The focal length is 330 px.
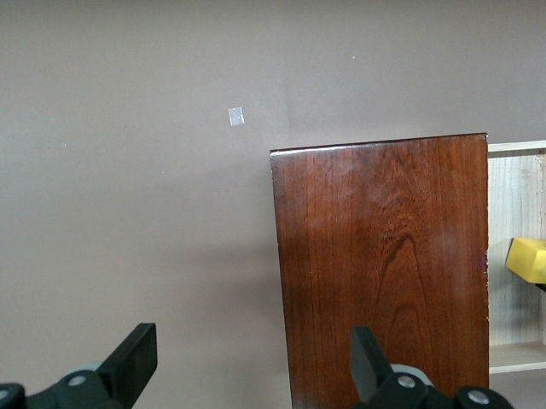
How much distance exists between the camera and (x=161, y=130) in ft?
1.911

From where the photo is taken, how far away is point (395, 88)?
575mm

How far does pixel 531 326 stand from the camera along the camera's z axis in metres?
0.509

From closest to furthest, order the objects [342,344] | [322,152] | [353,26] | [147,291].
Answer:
[322,152], [342,344], [353,26], [147,291]

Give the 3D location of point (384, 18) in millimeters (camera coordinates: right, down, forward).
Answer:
(186, -325, 560)

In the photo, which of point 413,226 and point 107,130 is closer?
point 413,226

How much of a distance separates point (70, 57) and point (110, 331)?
1.653 feet

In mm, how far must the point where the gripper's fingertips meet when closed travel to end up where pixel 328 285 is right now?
252

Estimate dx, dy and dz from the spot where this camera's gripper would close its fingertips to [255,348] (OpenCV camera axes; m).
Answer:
(-0.028, 0.207, 0.470)

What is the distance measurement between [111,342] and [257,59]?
0.592m

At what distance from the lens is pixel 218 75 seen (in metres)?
0.571

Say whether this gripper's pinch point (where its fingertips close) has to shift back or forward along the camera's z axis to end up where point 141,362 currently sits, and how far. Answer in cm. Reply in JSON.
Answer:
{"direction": "back", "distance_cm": 3.0}

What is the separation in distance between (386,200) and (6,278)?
68.9cm

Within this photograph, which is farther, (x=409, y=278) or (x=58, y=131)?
(x=58, y=131)

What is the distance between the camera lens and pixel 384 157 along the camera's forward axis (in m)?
0.384

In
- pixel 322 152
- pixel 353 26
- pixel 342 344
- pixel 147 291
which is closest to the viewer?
pixel 322 152

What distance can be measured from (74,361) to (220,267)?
1.132ft

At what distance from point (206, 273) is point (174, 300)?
8.0cm

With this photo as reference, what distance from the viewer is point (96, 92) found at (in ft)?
1.883

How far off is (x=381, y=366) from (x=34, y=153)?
26.88 inches

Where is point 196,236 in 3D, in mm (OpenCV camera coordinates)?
(-145, 52, 606)

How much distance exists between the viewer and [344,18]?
1.836 ft

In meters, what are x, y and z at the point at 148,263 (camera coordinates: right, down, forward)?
(-0.237, 0.103, 0.613)

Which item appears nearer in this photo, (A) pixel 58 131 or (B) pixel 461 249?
(B) pixel 461 249

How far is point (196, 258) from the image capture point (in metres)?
0.611

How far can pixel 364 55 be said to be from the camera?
568mm

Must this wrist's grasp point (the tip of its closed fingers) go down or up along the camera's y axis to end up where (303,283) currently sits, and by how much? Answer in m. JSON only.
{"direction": "down", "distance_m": 0.029}
